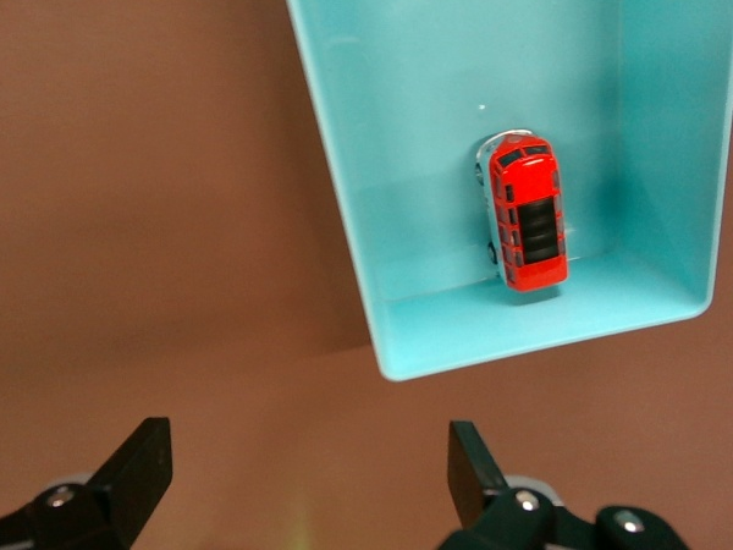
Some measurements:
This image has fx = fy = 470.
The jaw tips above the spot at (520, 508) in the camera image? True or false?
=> True.
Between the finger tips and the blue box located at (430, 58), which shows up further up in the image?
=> In the image, the blue box located at (430, 58) appears further up.
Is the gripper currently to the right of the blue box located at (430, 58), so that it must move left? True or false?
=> False
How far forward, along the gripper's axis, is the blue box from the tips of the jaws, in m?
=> Moving straight along its axis, the tool tip reaches the level of the blue box after 0.211 metres.
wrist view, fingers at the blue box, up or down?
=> To line up on the blue box, the camera view shows the gripper should go up.
